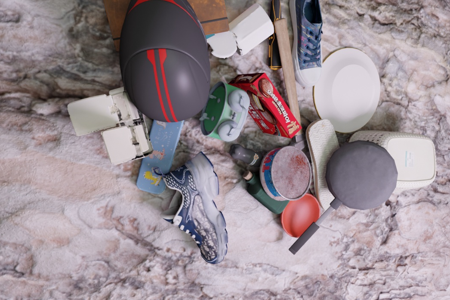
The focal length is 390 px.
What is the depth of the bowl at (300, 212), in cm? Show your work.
Opposite edges: (283, 229), (316, 198)
Actual size across the view ≈ 11.9 cm
Size in pixels = √((316 − 283)² + (229 − 198)²) = 45 px
Distance from the camera = focal length × actual size ÷ size in pixels = 390 × 11.9 ÷ 45 = 103.1 cm
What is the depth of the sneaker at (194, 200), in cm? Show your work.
Opposite edges: (197, 153), (216, 263)
Actual size across the view ≈ 24.8 cm
Size in pixels = √((216 − 197)² + (263 − 153)²) = 112 px
Distance from the camera = focal length × actual size ÷ size in pixels = 390 × 24.8 ÷ 112 = 86.4 cm
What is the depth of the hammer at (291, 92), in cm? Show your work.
Opposite edges: (280, 19), (299, 149)
Actual size across the view ≈ 32.1 cm
Size in pixels = √((299 − 280)² + (149 − 19)²) = 131 px
Distance from the camera = focal length × actual size ÷ size in pixels = 390 × 32.1 ÷ 131 = 95.6 cm
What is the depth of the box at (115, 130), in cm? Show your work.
Opposite edges: (99, 95), (119, 164)
Actual size across the view ≈ 13.9 cm
Size in pixels = √((119 − 99)² + (164 − 95)²) = 72 px
Distance from the camera = focal length × actual size ÷ size in pixels = 390 × 13.9 ÷ 72 = 75.3 cm
